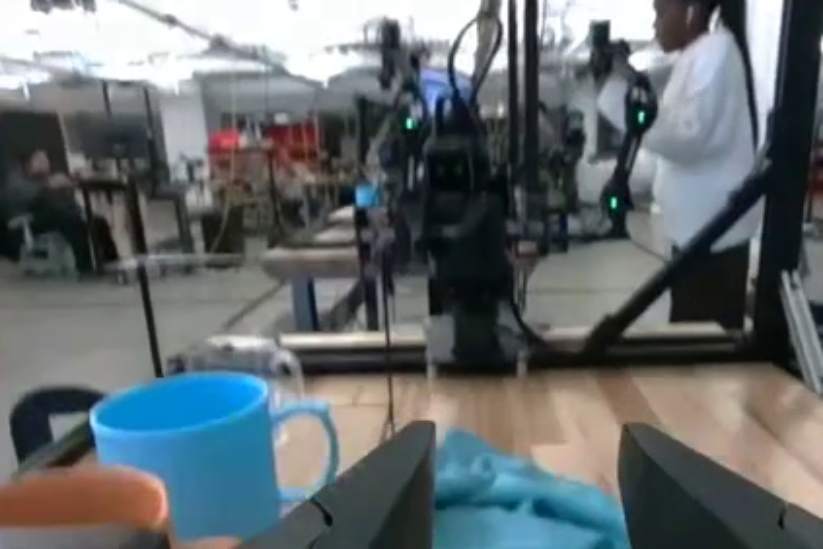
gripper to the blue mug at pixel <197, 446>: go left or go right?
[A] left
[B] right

A

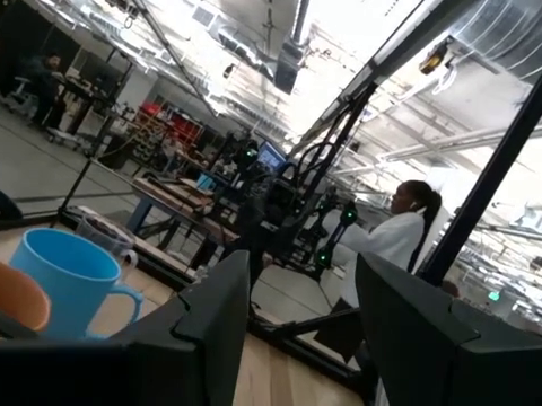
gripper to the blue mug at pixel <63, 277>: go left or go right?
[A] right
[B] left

B

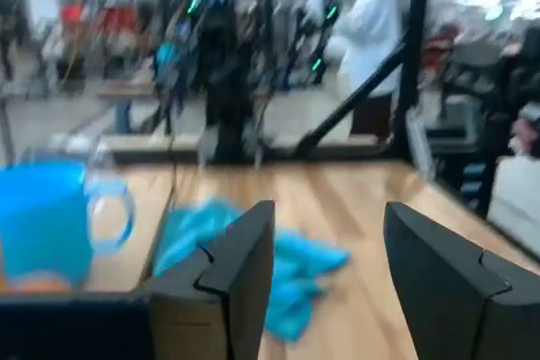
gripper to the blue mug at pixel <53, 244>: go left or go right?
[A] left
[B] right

A

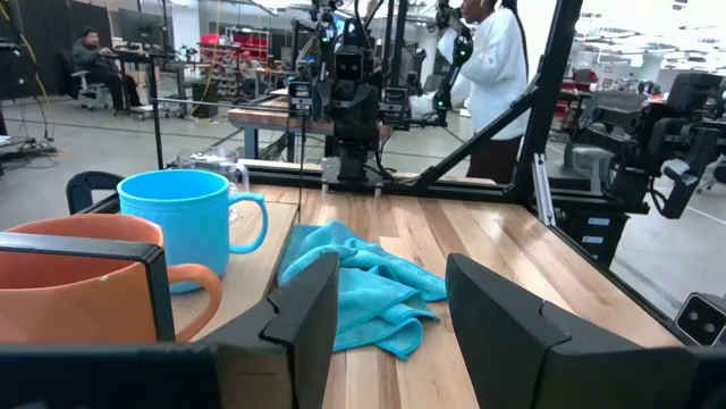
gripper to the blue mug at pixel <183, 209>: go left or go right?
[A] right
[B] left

B

